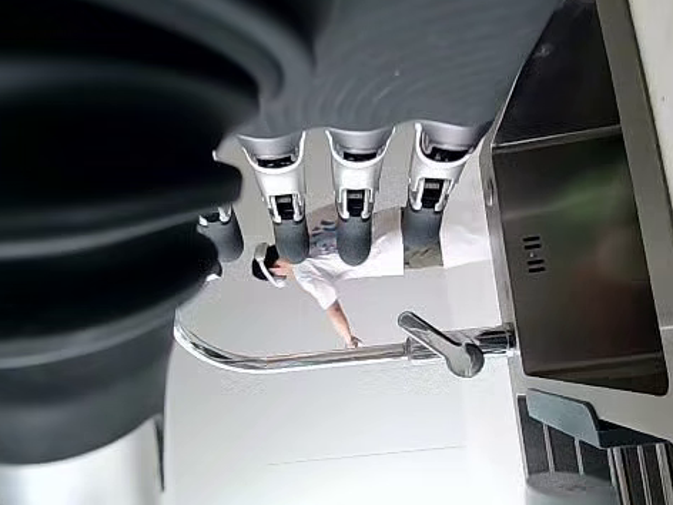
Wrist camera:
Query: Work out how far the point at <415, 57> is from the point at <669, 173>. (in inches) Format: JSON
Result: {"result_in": 8.9}
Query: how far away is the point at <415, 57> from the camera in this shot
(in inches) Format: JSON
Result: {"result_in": 3.2}
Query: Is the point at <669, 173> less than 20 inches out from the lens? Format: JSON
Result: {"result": true}
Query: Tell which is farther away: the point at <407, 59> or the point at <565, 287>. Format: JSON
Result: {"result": "point at <565, 287>"}
